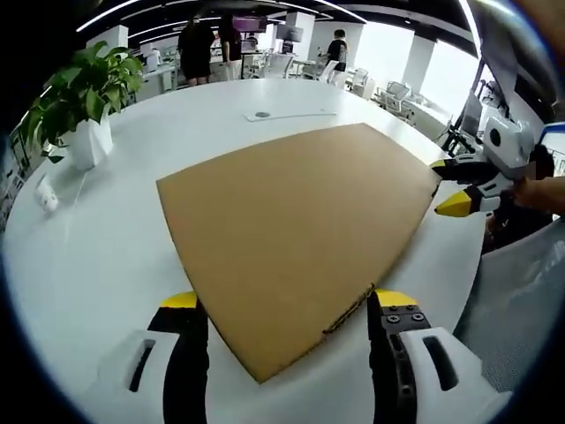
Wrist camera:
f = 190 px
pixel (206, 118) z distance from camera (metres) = 0.415
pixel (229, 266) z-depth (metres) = 0.091
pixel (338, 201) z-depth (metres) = 0.132
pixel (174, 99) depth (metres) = 0.552
